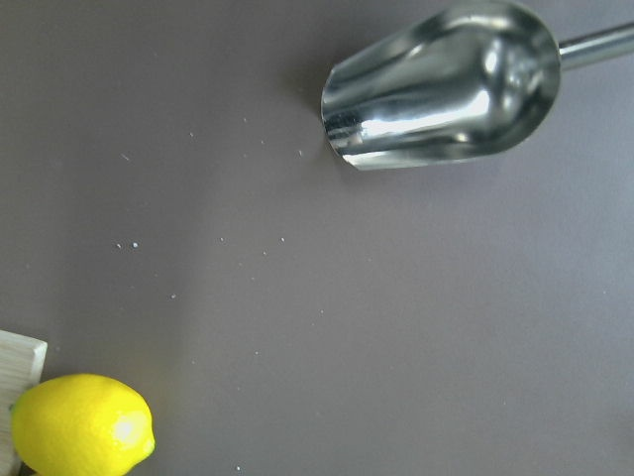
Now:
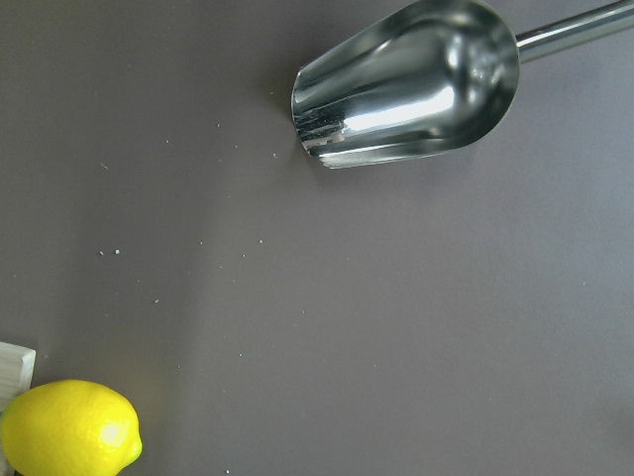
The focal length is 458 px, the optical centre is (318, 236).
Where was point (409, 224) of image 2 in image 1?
[433, 229]
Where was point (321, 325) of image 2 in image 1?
[339, 328]
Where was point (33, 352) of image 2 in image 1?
[44, 344]
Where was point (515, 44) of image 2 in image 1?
[557, 51]
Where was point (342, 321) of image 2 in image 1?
[360, 324]
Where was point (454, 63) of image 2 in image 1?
[491, 69]
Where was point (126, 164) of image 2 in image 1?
[148, 155]
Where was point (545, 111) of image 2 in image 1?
[576, 120]
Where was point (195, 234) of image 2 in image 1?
[216, 230]
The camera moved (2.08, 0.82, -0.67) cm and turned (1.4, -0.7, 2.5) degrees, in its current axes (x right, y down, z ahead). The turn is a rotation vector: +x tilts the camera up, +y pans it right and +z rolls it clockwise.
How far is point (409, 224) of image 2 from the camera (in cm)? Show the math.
Same point in image 1: (433, 229)
Lens distortion: small
Without the rotation = (433, 229) rotated by (-1.4, 0.7, -2.5) degrees = (439, 235)
Disparity in x = 439 - 409 = 30 px
Pixels from centre = 439 - 318 = 121 px
Depth = (focal length × move right - pixels from centre × move ahead) / disparity = (458 × 2.08 - 121 × (-0.67)) / 30 = (952.64 - (-81.07)) / 30 = 1033.71 / 30 = 34.5 cm
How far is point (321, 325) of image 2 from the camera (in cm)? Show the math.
Same point in image 1: (339, 328)
Lens distortion: small
Without the rotation = (339, 328) rotated by (-1.4, 0.7, -2.5) degrees = (349, 339)
Disparity in x = 349 - 321 = 28 px
Pixels from centre = 349 - 318 = 31 px
Depth = (focal length × move right - pixels from centre × move ahead) / disparity = (458 × 2.08 - 31 × (-0.67)) / 28 = (952.64 - (-20.77)) / 28 = 973.41 / 28 = 34.8 cm
